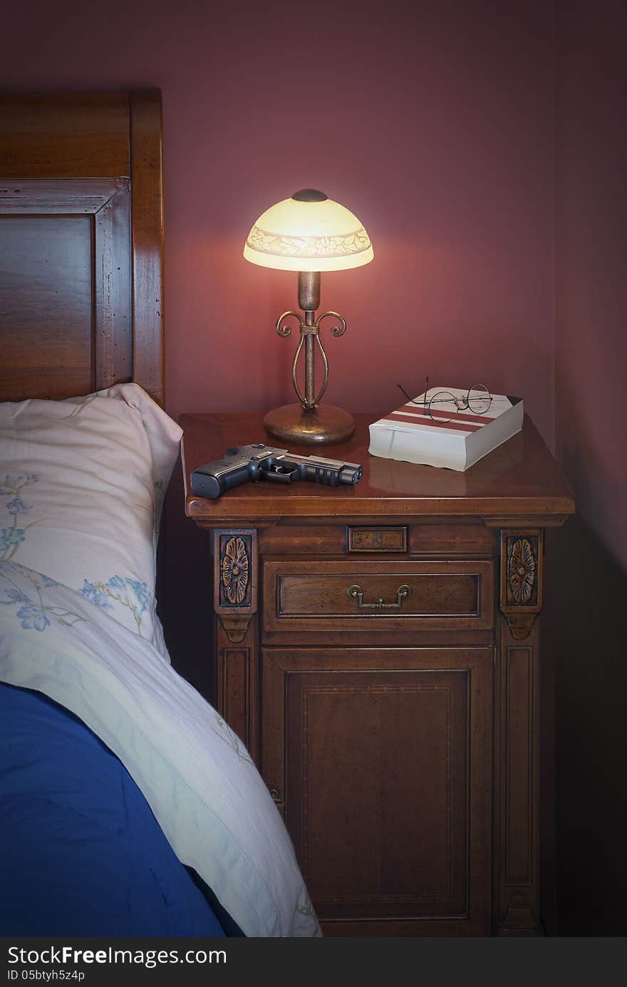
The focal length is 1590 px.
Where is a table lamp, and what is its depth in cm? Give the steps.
Position in the image: (309, 254)
Opposite edges: (307, 189), (309, 441)
Apparent size = √((309 - 307)² + (441 - 189)²) = 252 px
True size ≈ 32.2 cm
Distance = focal length · true size / apparent size = 1590 · 32.2 / 252 = 203.2 cm
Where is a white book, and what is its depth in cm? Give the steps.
Position in the image: (445, 428)
Opposite edges: (370, 440), (521, 418)
Apparent size = √((521 - 370)² + (440 - 418)²) = 153 px
True size ≈ 19.2 cm
Distance = focal length · true size / apparent size = 1590 · 19.2 / 153 = 199.5 cm
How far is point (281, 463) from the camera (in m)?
1.945
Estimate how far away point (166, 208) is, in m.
2.238
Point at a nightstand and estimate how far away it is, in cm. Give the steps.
Position in the image: (390, 671)
Opposite edges: (358, 418), (442, 932)
Apparent size = √((442 - 358)² + (932 - 418)²) = 521 px
True size ≈ 64.7 cm
Distance = focal length · true size / apparent size = 1590 · 64.7 / 521 = 197.5 cm
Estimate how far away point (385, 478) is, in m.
1.954
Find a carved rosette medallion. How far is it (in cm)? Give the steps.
Position in the image: (235, 581)
Opposite edges: (234, 530), (235, 643)
Apparent size = √((235 - 234)² + (643 - 530)²) = 113 px
True size ≈ 13.7 cm
Distance = focal length · true size / apparent size = 1590 · 13.7 / 113 = 192.8 cm
